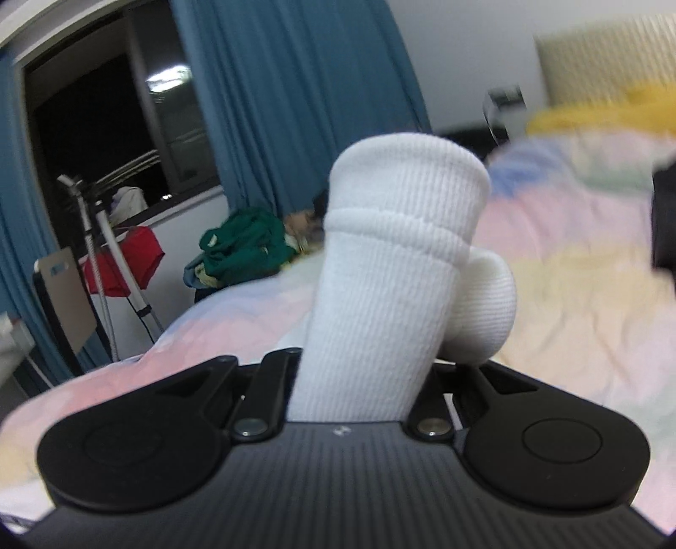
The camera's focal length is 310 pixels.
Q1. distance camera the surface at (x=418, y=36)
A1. 153.0 cm

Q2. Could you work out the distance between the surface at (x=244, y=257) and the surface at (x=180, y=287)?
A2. 69.8 cm

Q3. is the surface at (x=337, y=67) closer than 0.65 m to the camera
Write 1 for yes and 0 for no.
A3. 0

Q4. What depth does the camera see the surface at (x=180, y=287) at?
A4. 162.4 cm

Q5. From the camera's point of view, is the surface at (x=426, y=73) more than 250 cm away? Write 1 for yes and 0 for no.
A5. 0

